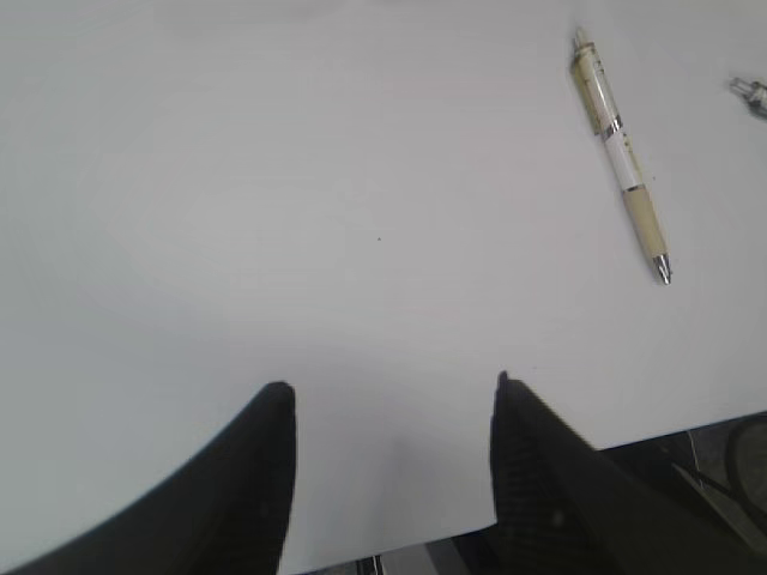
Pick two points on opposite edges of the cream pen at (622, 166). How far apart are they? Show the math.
Actual size ≈ 14.4 cm
Endpoints: (575, 39), (666, 284)
Apparent size = sqrt((666 - 575)^2 + (284 - 39)^2) = 261 px
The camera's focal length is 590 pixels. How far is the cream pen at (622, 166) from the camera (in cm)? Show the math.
Depth = focal length * actual size / apparent size = 590 * 14.4 / 261 = 32.6 cm
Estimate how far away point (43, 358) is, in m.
0.29
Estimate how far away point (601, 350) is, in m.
0.32
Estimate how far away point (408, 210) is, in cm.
31.5
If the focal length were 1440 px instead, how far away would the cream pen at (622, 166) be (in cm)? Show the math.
Depth = focal length * actual size / apparent size = 1440 * 14.4 / 261 = 79.4 cm
